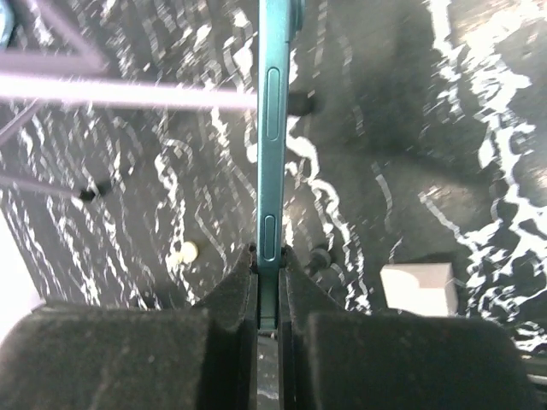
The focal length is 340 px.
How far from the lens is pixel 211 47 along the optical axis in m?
0.29

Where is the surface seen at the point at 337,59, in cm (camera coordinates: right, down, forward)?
(4.4, -10.5, 23.4)

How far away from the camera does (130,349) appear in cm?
3.2

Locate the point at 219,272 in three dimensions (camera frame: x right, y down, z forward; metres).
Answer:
(-0.061, 0.071, 0.374)

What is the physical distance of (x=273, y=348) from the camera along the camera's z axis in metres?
0.37

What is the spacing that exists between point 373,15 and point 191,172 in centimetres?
21.9

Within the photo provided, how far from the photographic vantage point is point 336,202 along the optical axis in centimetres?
27.0

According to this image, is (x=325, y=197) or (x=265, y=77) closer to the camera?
(x=265, y=77)

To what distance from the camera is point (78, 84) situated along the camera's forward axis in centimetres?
19.2

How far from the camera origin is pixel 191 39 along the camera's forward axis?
29.5cm

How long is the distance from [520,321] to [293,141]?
205 millimetres

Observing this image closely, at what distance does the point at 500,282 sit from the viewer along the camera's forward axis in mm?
223

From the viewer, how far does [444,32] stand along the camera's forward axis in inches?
7.74

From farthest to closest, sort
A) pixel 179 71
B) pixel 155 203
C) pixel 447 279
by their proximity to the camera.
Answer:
pixel 155 203
pixel 179 71
pixel 447 279

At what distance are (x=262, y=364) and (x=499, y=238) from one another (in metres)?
0.29

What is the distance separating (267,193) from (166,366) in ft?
0.23

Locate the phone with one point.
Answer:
(272,128)

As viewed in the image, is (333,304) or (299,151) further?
(299,151)
